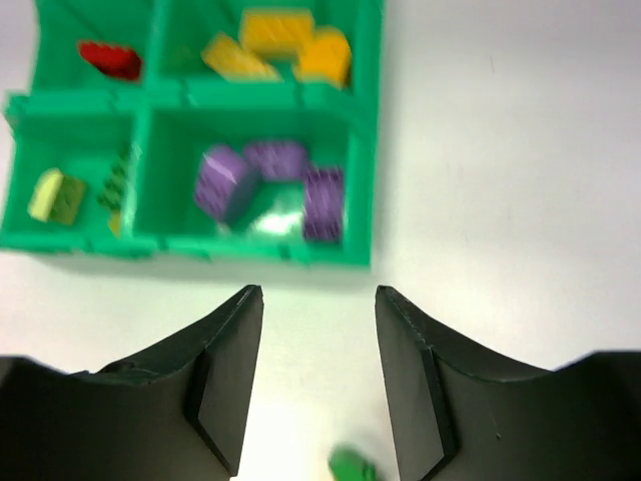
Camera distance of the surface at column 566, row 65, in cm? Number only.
32.4
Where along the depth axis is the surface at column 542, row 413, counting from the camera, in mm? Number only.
43
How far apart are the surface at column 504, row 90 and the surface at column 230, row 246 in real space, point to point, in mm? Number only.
260
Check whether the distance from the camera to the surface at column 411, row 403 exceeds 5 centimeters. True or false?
true
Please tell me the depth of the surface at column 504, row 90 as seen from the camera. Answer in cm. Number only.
33.1
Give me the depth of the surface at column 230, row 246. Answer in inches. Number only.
10.6
